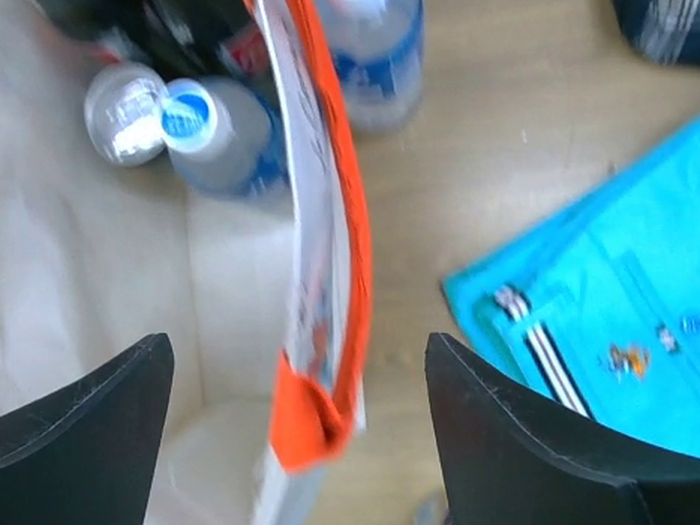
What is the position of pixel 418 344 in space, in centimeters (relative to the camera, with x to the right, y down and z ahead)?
(5.3, 6.3, 45.9)

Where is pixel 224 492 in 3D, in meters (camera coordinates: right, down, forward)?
(-0.059, 0.107, 0.269)

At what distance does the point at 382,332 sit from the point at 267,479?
24.3 cm

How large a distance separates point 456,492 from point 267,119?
0.237m

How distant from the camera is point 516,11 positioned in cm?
45.1

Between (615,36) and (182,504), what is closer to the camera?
(182,504)

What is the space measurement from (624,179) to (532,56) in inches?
4.51

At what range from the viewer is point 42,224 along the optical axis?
0.322 m

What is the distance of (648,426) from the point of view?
0.413 metres

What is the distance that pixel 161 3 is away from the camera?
0.914 feet

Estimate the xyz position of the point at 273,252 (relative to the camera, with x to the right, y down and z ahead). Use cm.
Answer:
(-6.2, -0.8, 47.1)

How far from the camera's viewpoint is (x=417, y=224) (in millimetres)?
460

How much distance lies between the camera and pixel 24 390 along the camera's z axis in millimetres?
286

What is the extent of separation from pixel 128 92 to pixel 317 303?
0.620 ft

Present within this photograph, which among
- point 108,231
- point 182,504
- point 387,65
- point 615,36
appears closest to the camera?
point 182,504

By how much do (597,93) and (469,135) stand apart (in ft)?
0.316

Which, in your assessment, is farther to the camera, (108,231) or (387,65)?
(108,231)

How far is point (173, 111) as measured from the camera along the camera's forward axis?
26.7 cm

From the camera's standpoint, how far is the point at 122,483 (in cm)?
10.8

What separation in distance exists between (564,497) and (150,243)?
0.403m

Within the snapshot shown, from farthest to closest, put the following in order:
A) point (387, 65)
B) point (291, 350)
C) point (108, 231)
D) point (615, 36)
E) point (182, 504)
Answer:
point (615, 36) → point (108, 231) → point (387, 65) → point (182, 504) → point (291, 350)

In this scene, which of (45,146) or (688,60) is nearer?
(45,146)

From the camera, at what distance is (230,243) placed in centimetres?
47.6
